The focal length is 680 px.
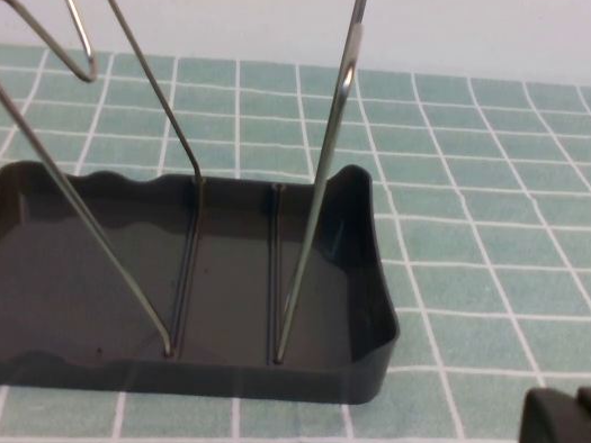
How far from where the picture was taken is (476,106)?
2.188 feet

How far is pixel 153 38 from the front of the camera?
0.645 meters

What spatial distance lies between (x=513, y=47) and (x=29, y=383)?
55.5 centimetres

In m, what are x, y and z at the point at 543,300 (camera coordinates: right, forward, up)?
(0.165, 0.455, -0.053)

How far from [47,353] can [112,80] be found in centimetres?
34.1

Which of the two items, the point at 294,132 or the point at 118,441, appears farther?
the point at 294,132

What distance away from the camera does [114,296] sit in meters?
0.408

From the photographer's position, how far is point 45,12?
622 millimetres

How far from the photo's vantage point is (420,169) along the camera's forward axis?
56.4 centimetres

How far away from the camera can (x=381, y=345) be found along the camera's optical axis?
38.4 cm

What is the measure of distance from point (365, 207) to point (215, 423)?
181 millimetres

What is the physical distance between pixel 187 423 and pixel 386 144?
325 millimetres

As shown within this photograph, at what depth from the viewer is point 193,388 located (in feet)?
1.149

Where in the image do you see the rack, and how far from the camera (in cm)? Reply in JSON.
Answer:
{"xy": [168, 296], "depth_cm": 41.2}

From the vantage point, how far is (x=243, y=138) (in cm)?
56.2

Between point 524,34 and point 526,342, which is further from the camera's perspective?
point 524,34

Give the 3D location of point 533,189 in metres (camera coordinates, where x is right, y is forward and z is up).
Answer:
(0.195, 0.564, 0.026)
